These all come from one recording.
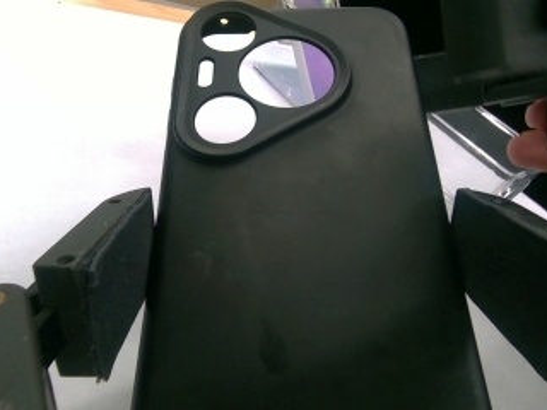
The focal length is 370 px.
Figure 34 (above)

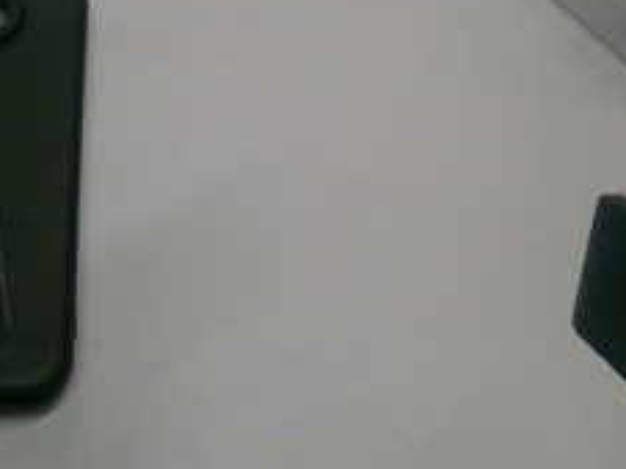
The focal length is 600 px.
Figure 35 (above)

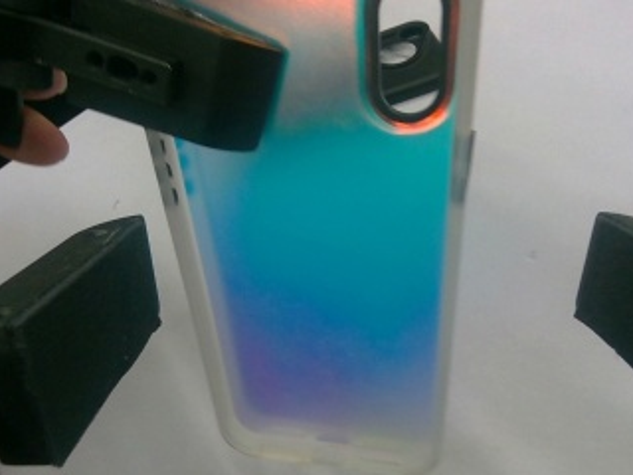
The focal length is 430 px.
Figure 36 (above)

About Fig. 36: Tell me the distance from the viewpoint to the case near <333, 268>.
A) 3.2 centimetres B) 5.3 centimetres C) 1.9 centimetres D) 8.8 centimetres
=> D
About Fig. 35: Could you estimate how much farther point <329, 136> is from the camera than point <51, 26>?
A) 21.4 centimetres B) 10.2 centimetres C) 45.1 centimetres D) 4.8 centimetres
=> D
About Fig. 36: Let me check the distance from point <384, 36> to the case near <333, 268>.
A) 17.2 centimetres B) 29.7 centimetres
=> B
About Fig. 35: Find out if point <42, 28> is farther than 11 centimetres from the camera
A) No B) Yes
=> B
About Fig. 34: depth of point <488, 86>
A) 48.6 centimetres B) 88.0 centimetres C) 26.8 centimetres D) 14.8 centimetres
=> D
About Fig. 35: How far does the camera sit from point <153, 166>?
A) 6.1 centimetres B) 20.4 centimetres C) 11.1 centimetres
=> B
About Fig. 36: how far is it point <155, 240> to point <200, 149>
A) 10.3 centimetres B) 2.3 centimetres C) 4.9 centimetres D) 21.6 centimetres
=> D
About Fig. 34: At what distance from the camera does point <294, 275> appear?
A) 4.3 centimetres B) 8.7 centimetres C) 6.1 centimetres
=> B
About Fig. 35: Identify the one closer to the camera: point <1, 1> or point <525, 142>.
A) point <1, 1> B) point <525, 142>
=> A
